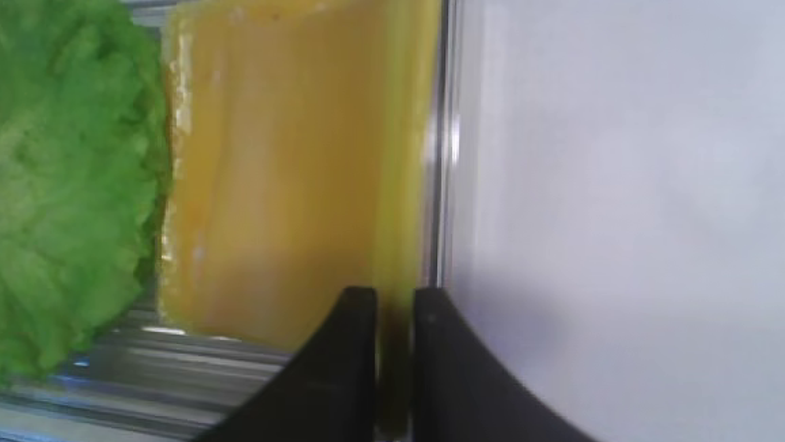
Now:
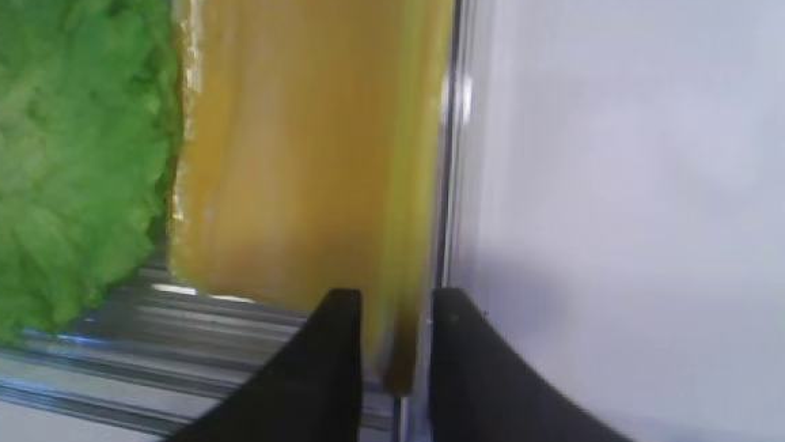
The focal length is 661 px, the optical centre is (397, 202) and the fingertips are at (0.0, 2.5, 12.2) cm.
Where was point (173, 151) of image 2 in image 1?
[161, 191]
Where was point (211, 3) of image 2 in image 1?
[199, 44]
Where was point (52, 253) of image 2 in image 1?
[39, 296]
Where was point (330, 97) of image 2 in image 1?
[319, 137]
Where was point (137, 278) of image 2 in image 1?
[126, 320]
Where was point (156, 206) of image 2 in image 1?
[145, 246]
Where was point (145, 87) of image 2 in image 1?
[134, 128]
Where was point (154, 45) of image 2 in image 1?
[143, 86]
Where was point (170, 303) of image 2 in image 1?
[159, 345]
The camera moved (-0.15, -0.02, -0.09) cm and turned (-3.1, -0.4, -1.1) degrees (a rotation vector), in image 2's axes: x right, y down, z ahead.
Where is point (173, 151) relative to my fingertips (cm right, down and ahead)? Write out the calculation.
In image 1: (161, 191)
Lens distortion: small
Corrected for the turn = (161, 191) rotated by (3.1, 0.4, 1.1) degrees = (166, 151)
Parallax in x = 166 - 173 = -7 px, too small to triangulate
Depth by eye ≈ 18.0 cm
Right of the camera = (x - centre x) × depth / focal length = (173 - 397) × 18.0 / 661 = -6.1 cm
Down from the camera = (y - centre y) × depth / focal length = (151 - 202) × 18.0 / 661 = -1.4 cm
Offset = (right, down, depth) - fingertips = (-6.1, -1.4, 18.0) - (0.0, 2.5, 12.2) = (-6.1, -3.9, 5.8) cm
Between the fingers? no
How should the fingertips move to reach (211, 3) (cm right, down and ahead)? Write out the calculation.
In image 1: (199, 44)
Lens distortion: small
Corrected for the turn = (199, 44) rotated by (3.1, 0.4, 1.1) degrees = (205, 2)
Parallax in x = 205 - 211 = -6 px, too small to triangulate
Depth by eye ≈ 18.0 cm
Right of the camera = (x - centre x) × depth / focal length = (211 - 397) × 18.0 / 661 = -5.1 cm
Down from the camera = (y - centre y) × depth / focal length = (3 - 202) × 18.0 / 661 = -5.4 cm
Offset = (right, down, depth) - fingertips = (-5.1, -5.4, 18.0) - (0.0, 2.5, 12.2) = (-5.1, -7.9, 5.8) cm
Between the fingers? no
